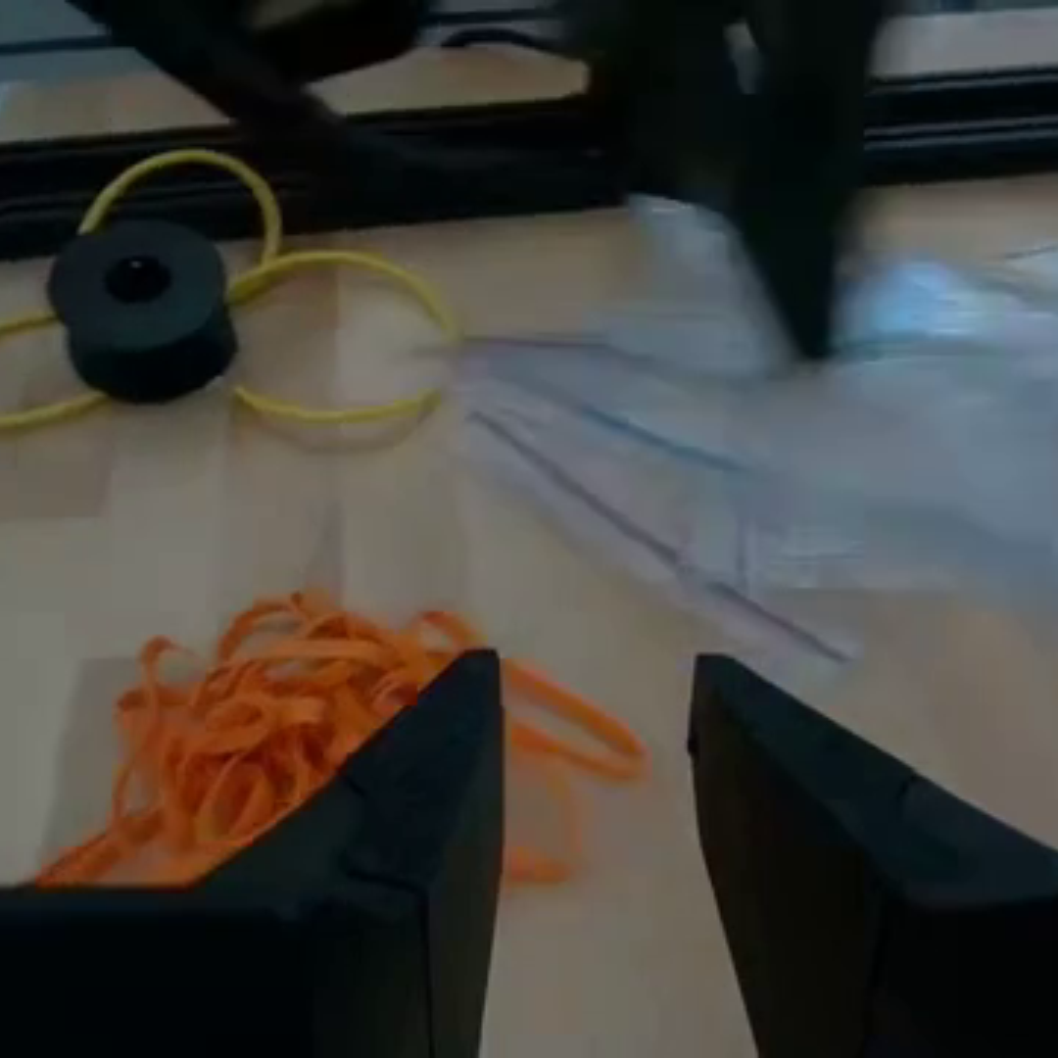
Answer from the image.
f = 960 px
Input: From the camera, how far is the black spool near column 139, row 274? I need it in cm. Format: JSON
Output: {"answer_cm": 37}
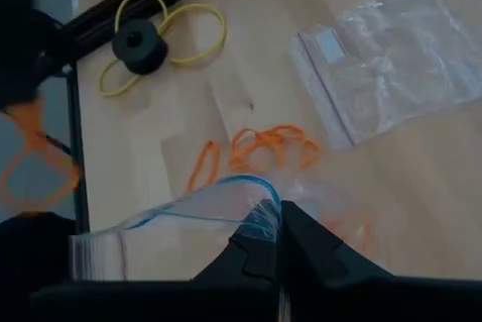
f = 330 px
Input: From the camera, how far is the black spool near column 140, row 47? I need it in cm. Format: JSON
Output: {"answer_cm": 44}
